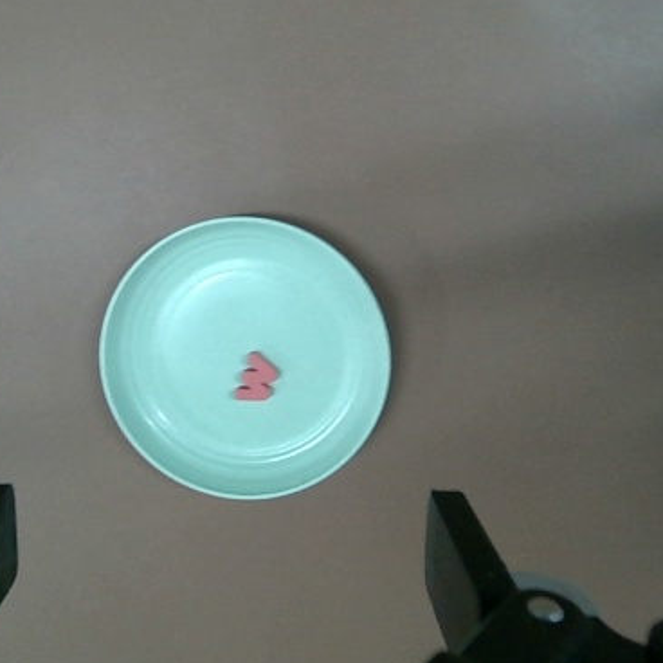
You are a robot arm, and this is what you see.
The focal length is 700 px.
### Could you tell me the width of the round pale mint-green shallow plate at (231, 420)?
about 20 centimeters

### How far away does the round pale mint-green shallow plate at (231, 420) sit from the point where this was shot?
about 50 centimeters

